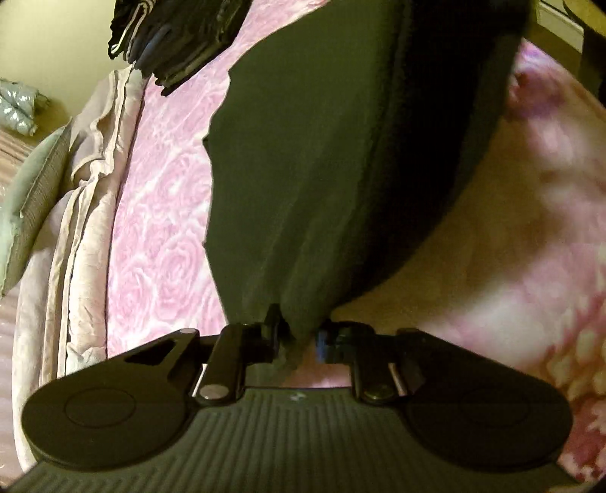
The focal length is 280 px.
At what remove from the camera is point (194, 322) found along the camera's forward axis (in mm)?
218

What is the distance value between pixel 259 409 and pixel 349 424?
0.064 feet

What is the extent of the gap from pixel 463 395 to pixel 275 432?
0.143 ft

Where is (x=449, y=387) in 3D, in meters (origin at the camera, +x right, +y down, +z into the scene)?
(0.036, 0.033, 0.057)

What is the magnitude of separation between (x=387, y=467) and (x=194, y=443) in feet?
0.123

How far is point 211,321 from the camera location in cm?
20.5

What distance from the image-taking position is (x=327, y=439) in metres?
0.047

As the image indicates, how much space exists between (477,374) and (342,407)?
38 millimetres

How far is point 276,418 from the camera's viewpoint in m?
0.051

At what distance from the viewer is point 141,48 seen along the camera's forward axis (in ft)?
1.488

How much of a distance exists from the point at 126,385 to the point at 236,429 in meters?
0.031

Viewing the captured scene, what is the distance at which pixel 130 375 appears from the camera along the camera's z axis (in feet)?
0.196

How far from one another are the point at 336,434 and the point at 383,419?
0.035 ft

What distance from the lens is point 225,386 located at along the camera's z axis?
2.39 inches

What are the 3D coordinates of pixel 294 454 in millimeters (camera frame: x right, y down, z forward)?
(-1, 39, 44)

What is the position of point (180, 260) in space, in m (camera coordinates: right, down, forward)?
(-0.114, 0.009, 0.255)

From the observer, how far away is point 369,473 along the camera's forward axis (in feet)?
0.127

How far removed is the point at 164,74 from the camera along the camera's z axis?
55.5cm
